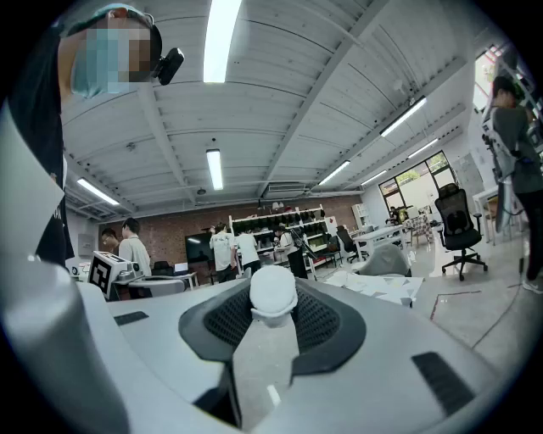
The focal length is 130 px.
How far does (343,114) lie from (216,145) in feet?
7.83

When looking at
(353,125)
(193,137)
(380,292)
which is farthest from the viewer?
(353,125)

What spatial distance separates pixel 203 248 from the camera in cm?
299.8

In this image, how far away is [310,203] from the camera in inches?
196.61

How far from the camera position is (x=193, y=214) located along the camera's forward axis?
138.47 inches

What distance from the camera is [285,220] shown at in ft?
12.18

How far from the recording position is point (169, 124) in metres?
1.30

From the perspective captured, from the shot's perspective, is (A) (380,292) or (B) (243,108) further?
(B) (243,108)

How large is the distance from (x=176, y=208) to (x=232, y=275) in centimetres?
271.8

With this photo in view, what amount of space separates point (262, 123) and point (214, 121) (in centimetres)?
76.4

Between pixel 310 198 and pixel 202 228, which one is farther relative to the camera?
pixel 310 198

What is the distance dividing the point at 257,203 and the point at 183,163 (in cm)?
253.2

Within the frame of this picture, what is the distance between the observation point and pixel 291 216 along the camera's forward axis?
383.7 centimetres

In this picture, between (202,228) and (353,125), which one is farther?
(202,228)

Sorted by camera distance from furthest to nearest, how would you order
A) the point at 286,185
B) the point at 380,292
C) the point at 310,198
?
1. the point at 310,198
2. the point at 286,185
3. the point at 380,292

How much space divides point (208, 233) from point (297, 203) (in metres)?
3.26

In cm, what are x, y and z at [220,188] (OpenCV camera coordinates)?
(-122.9, -63.0, 280.7)

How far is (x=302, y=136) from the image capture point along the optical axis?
90.48 inches

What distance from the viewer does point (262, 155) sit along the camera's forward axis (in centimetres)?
264.2

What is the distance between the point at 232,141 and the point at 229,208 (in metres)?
2.26

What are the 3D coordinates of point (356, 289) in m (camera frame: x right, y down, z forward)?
(0.556, 0.492, 0.695)

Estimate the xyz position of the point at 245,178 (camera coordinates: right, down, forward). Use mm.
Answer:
(-761, -1031, 3410)

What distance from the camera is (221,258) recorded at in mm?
2148
